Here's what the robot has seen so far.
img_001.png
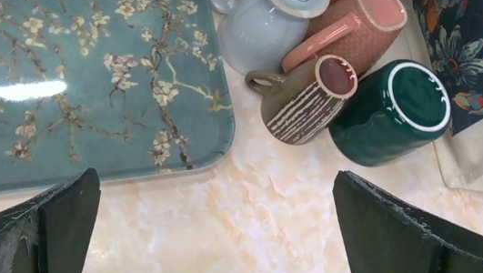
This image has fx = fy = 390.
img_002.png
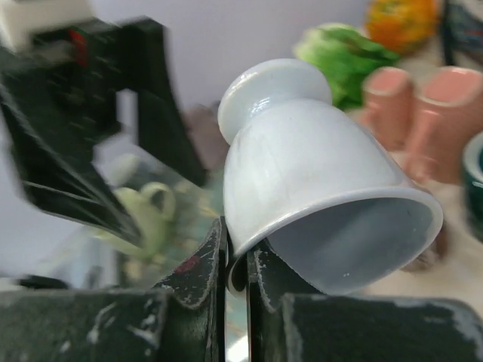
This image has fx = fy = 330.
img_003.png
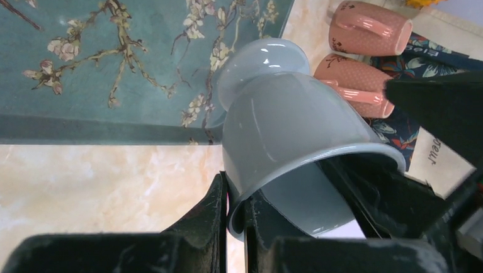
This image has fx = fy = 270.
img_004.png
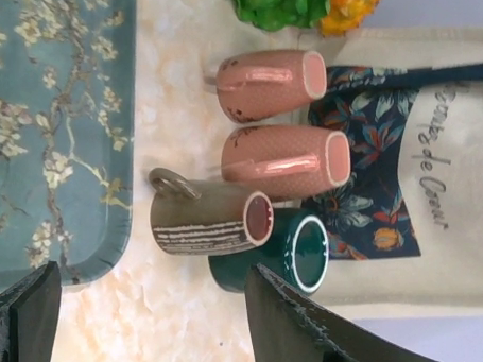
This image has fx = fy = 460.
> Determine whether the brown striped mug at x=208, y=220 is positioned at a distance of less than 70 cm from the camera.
yes
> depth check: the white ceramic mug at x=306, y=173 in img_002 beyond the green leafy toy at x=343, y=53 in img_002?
no
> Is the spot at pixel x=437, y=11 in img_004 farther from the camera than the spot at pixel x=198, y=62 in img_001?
yes
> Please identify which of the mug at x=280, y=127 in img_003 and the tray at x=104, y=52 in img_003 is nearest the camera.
the mug
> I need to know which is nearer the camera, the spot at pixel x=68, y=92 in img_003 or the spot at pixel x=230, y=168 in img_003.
the spot at pixel x=230, y=168 in img_003
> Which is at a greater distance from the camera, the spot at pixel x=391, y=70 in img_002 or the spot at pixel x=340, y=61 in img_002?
the spot at pixel x=340, y=61 in img_002
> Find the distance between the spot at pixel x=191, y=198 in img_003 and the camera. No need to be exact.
30 cm
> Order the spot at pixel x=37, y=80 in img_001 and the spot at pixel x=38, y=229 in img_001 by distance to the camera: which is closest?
the spot at pixel x=38, y=229 in img_001
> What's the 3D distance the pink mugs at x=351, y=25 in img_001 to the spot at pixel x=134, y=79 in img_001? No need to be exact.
20 cm
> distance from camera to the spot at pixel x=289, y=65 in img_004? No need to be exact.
43 cm
